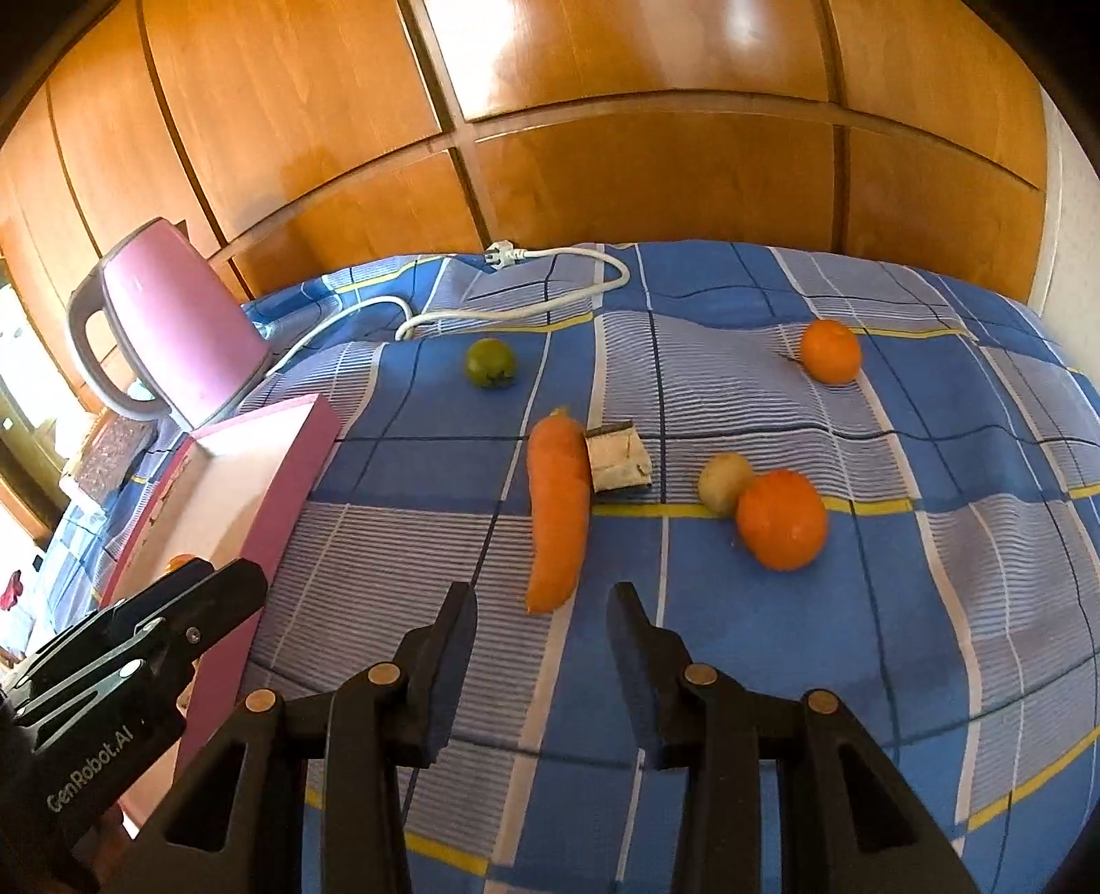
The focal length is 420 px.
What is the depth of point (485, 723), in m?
0.14
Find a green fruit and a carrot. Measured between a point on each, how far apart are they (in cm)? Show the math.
Green fruit: pixel (490, 361), depth ~ 25.3 cm
Carrot: pixel (559, 473), depth ~ 18.1 cm
Difference in the image plane ~ 8.0 cm
Depth difference = 25.3 - 18.1 = 7.2 cm
Total distance = sqrt(difference in the image plane**2 + depth difference**2) = sqrt(8.0**2 + 7.2**2) = 10.8 cm
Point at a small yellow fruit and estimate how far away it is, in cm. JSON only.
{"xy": [727, 473], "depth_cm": 16.5}
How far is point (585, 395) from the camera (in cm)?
24.4
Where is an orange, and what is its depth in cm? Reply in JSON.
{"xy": [781, 516], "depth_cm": 13.5}
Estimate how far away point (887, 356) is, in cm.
20.8
